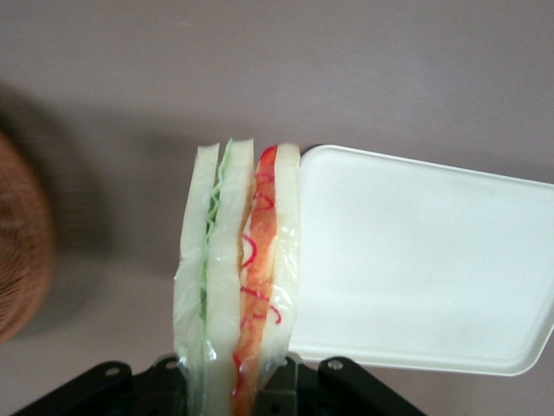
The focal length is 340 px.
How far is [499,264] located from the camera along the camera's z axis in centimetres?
41.3

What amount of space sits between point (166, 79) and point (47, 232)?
179mm

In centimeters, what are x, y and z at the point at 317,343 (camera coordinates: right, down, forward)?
(4.8, 16.7, 42.7)

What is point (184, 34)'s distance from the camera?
311mm

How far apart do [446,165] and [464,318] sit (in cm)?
20.8

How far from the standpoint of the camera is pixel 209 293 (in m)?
0.117

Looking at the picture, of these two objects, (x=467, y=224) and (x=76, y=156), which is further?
(x=467, y=224)

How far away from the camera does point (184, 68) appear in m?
0.320

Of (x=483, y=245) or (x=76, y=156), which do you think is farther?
(x=483, y=245)

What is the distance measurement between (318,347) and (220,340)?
35.3 cm

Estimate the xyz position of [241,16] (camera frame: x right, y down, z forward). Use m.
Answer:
(-0.035, -0.182, 0.311)

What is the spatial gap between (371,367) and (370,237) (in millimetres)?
187

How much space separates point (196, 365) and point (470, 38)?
0.383 meters

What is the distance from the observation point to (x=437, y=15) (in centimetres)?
32.3

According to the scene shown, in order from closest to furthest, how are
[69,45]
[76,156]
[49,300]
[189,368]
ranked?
[189,368], [69,45], [76,156], [49,300]

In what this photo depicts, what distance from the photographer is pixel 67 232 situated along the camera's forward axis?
1.175 feet

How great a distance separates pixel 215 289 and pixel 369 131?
0.286 meters

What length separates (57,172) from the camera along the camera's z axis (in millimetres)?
339

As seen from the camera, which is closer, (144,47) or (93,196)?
(144,47)

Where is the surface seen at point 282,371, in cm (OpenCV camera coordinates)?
(0.1, 5.5, 11.5)

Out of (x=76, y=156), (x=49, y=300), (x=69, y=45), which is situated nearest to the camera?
(x=69, y=45)

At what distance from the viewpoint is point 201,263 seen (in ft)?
0.409

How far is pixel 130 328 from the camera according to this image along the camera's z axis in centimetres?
40.3
